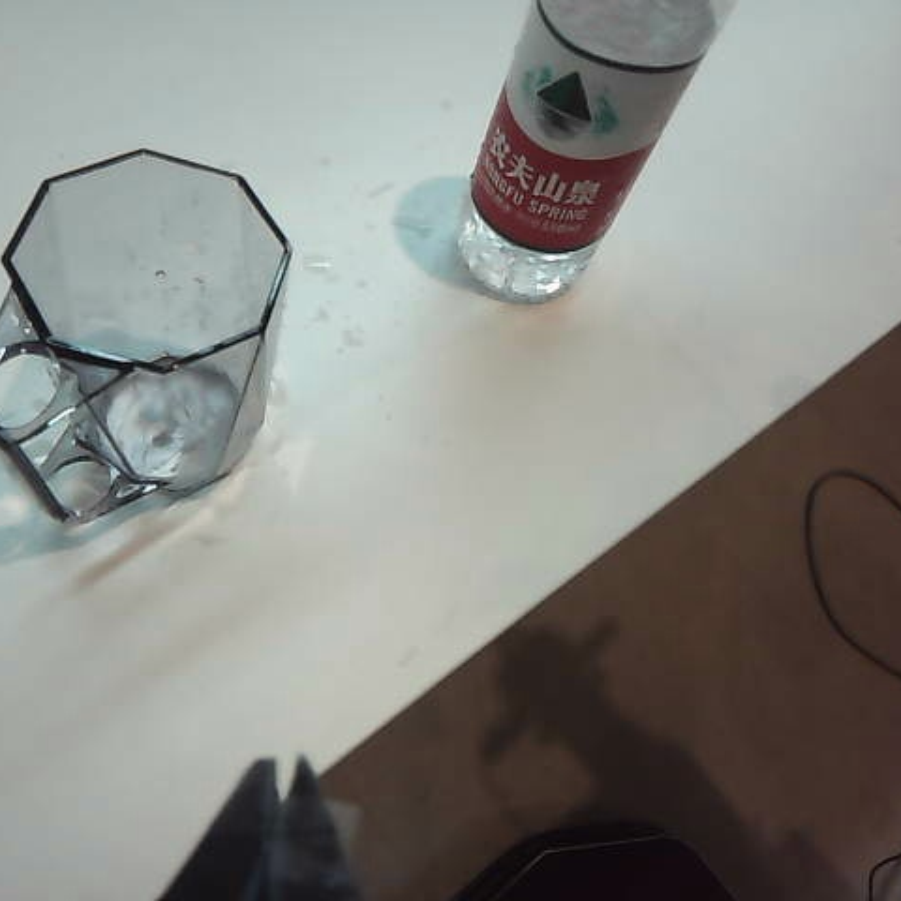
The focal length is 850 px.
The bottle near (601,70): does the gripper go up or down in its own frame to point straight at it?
up
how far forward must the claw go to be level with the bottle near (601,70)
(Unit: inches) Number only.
9.7
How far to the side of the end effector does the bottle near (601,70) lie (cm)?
8.5 to the right
